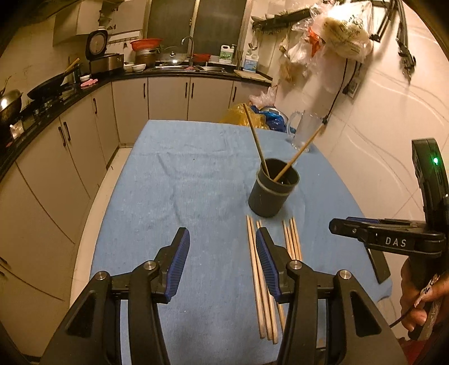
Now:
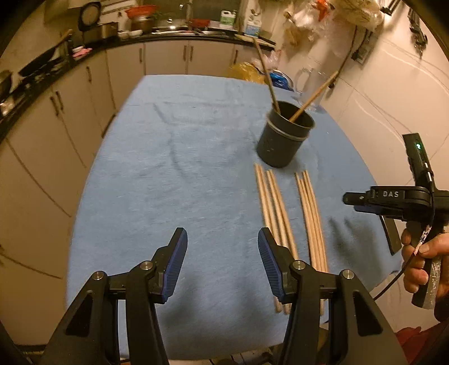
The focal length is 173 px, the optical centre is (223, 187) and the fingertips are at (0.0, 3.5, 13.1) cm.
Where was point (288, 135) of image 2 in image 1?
[274, 192]
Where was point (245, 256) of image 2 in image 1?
[235, 295]
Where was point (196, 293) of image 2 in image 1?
[194, 322]
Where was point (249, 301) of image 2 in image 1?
[238, 330]
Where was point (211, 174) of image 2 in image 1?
[208, 227]
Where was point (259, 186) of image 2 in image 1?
[249, 237]
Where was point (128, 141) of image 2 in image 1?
[136, 193]
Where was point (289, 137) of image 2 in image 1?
[275, 194]
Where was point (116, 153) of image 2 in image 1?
[125, 204]
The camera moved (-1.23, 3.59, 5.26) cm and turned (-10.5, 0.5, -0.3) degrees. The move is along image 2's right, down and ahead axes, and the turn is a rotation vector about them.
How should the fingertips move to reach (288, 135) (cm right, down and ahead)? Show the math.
Match in image 1: (274, 192)
Lens distortion: too large to triangulate
Depth by eye ≈ 24.5 cm
Right of the camera ≈ 10.1 cm
Down from the camera ≈ -8.0 cm
From the fingertips = (right, down, depth) - fingertips = (10.1, -8.0, 24.5) - (0.0, 3.5, 13.1) = (10.1, -11.5, 11.4) cm
Is that point where the fingertips would close? no
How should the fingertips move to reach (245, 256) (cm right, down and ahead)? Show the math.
Match in image 1: (235, 295)
Lens distortion: significant, but it mostly cancels in the depth
With the camera's turn undone = (235, 295) rotated by (10.5, -0.5, 0.3) degrees = (232, 255)
Shift in x = 232 - 245 = -13 px
Pixels from centre = 232 - 223 = 9 px
Depth = (focal length · move right - pixels from centre · move ahead) / shift = (173 · (-1.23) - 9 · 5.26) / (-13) = (-212.79 - 47.34) / (-13) = -260.13 / (-13) = 20.0 cm
Right of the camera ≈ 2.8 cm
Down from the camera ≈ 8.6 cm
From the fingertips = (right, down, depth) - fingertips = (2.8, 8.6, 20.0) - (0.0, 3.5, 13.1) = (2.8, 5.1, 6.9) cm
Is that point where the fingertips would close? no
